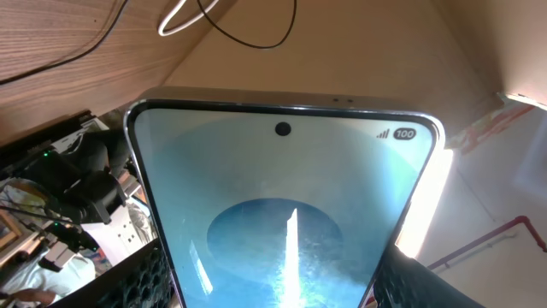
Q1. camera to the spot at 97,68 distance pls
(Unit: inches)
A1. About 16.8 inches

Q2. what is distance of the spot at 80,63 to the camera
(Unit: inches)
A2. About 14.9 inches

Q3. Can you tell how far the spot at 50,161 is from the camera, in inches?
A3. About 17.3 inches

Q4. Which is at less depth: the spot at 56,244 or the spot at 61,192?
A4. The spot at 61,192

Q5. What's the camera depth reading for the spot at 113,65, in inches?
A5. About 18.4 inches

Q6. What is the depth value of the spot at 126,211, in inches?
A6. About 20.1 inches

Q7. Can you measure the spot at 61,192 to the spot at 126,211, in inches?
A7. About 4.3 inches

